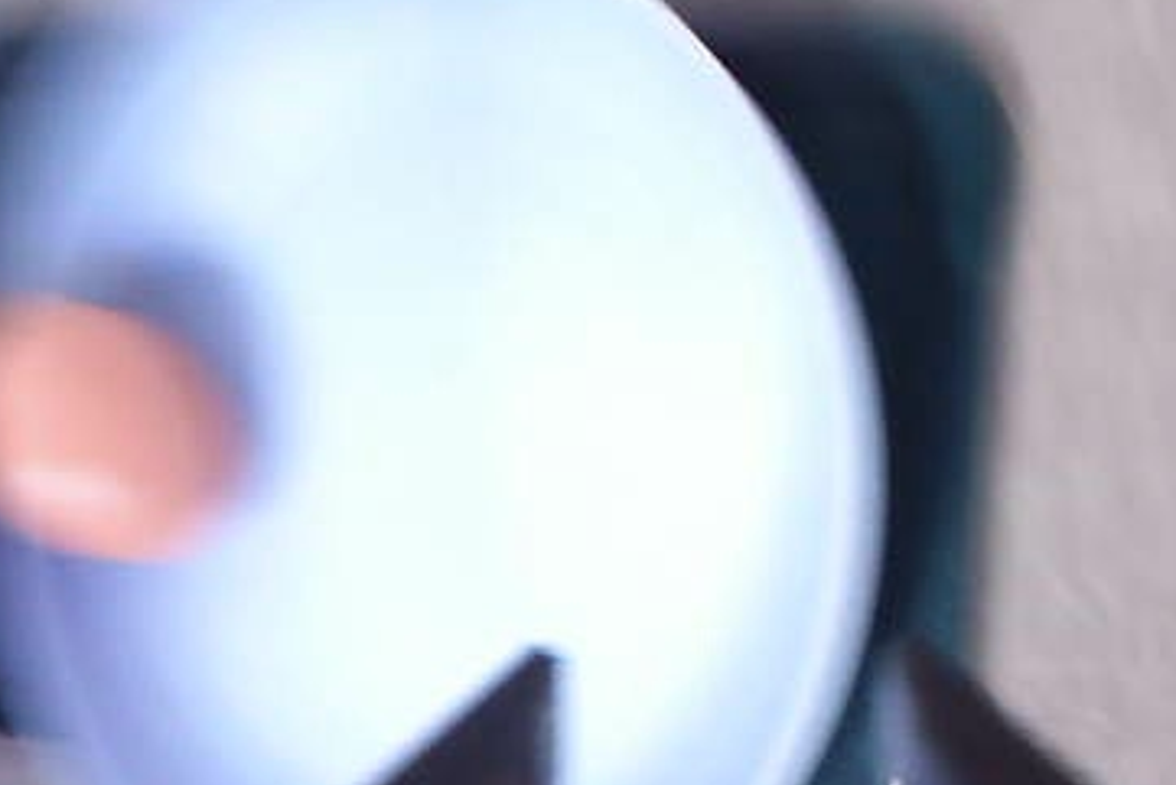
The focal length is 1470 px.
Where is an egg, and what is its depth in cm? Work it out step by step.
Location: (79, 421)
Edge pixels: (49, 544), (101, 309)
Apparent size = √((101 − 49)² + (544 − 309)²) = 241 px
Actual size ≈ 4.6 cm
Depth = focal length × actual size / apparent size = 1470 × 4.6 / 241 = 28.1 cm
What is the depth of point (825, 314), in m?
0.210
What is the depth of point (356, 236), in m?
0.272
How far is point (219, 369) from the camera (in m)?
0.288
